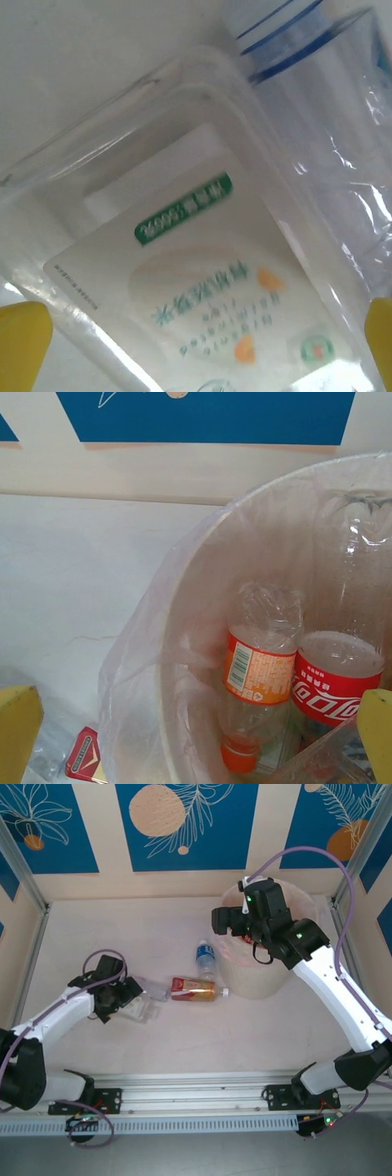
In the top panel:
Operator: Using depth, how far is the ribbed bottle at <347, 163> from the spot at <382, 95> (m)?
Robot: 0.040 m
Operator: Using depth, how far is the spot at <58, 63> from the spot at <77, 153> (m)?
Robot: 0.034 m
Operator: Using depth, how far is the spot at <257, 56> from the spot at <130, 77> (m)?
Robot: 0.056 m
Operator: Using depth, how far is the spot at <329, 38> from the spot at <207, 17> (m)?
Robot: 0.060 m
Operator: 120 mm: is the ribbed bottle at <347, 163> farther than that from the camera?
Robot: yep
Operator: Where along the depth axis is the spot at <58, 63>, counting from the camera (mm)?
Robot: 120 mm
